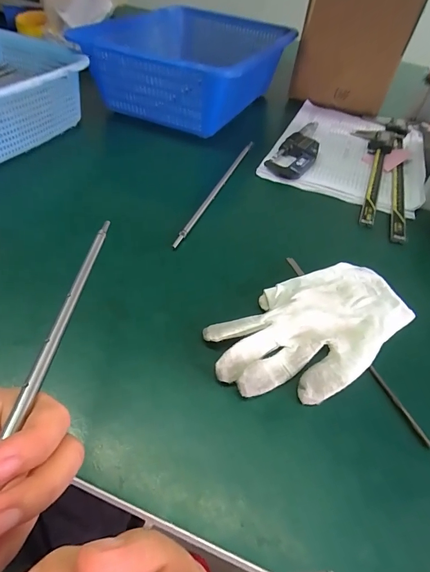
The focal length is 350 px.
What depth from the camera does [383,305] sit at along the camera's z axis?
309 millimetres

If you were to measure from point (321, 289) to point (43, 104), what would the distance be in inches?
16.22

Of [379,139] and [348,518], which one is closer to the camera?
[348,518]

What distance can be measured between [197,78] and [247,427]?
0.416 m

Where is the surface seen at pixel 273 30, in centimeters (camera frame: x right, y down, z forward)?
(10.8, -47.2, 64.1)

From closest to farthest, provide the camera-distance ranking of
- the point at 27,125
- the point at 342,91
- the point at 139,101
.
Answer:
the point at 27,125 → the point at 139,101 → the point at 342,91

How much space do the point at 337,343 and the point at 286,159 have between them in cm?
32.4

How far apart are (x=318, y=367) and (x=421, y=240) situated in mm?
258

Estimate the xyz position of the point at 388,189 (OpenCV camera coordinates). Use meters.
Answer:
(0.233, -0.130, 0.469)

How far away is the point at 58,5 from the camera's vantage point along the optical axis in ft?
2.374

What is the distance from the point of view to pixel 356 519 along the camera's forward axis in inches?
8.11

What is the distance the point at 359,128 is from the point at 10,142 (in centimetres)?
54.4

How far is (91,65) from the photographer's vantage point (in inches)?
19.33

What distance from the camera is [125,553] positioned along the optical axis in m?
0.101

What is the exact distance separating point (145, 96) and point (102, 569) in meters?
0.562

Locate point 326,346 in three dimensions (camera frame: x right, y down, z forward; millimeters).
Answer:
(91, 49, 284)

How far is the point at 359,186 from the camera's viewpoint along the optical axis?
46.8cm

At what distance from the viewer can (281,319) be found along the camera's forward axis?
0.941 feet

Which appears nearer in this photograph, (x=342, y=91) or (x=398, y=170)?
(x=398, y=170)

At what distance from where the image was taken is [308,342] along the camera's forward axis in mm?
281

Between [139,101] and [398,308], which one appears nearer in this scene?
[398,308]

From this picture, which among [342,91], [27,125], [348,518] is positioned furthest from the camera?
[342,91]

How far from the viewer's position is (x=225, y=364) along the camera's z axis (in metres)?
0.259
